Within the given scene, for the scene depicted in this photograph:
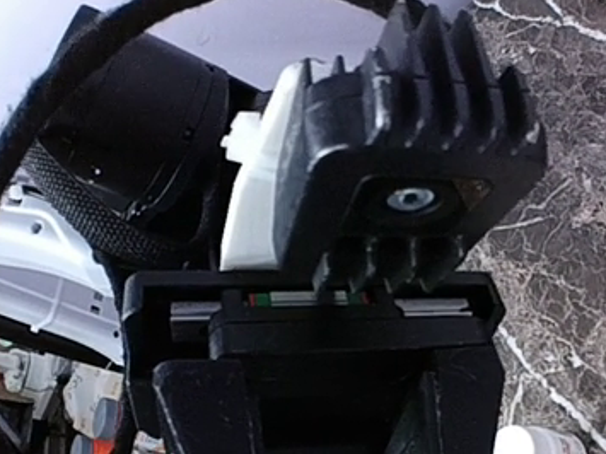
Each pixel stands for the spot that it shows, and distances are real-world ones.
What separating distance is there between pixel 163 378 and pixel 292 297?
3.8 centimetres

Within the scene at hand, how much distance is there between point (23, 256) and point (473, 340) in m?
0.235

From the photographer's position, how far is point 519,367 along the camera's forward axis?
35.0cm

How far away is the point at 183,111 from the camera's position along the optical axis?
183 mm

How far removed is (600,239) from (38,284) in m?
0.388

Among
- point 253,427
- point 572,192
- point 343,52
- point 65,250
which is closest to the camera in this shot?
point 253,427

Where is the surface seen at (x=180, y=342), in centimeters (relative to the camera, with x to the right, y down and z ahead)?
(-3.1, 2.8, 14.3)

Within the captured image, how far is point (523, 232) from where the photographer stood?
0.391 metres

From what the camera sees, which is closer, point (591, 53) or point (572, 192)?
point (572, 192)

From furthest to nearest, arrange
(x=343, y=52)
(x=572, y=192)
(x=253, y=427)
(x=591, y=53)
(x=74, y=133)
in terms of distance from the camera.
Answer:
(x=343, y=52) > (x=591, y=53) > (x=572, y=192) > (x=74, y=133) > (x=253, y=427)

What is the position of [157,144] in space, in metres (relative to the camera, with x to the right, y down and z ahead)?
(-0.046, -0.027, 0.182)

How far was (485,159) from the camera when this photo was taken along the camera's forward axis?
0.074m

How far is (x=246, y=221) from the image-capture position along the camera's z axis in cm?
13.7

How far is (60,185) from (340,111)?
14.2 cm

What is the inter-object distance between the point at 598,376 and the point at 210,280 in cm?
26.1

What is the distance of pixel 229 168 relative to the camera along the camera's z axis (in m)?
0.197

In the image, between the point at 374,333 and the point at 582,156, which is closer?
the point at 374,333

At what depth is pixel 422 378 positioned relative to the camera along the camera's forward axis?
133 millimetres

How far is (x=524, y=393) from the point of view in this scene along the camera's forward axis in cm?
34.0

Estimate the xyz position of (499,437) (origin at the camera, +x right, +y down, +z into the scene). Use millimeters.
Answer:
(100, 108, 275)

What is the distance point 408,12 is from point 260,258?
3.15 inches

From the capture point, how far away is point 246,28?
56.9cm

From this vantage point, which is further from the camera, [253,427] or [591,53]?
[591,53]
